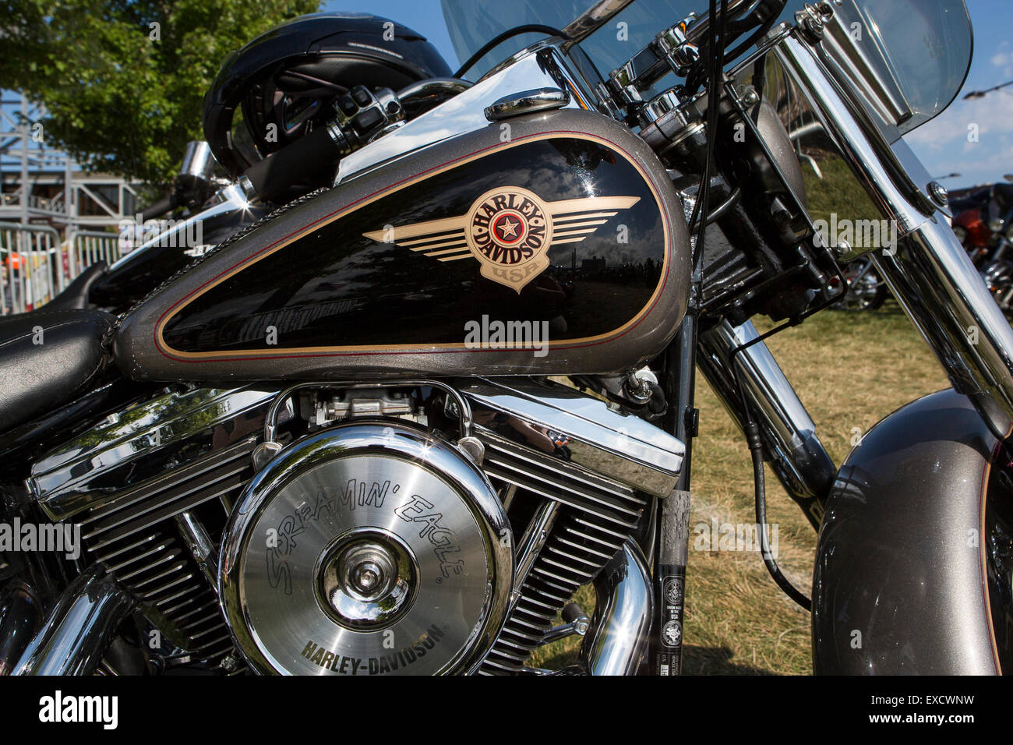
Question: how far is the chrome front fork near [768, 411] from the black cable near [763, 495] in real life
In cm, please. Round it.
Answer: The straight-line distance between the black cable near [763, 495] and the chrome front fork near [768, 411] is 8 cm.

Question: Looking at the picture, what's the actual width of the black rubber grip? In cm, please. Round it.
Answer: To fit around the black rubber grip, the fingers should spread 3 cm.

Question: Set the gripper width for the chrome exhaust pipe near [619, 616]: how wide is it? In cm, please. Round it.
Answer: Width-wise, the chrome exhaust pipe near [619, 616] comes in at 4 cm.

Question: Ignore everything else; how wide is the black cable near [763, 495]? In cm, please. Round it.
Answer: The span of the black cable near [763, 495] from edge to edge is 1 cm.

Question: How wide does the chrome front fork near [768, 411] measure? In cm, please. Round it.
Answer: The breadth of the chrome front fork near [768, 411] is about 6 cm.

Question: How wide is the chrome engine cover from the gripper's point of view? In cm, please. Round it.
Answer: The chrome engine cover measures 21 cm across.

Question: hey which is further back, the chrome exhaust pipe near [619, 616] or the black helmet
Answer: Between the chrome exhaust pipe near [619, 616] and the black helmet, the more distant from the lens is the black helmet.

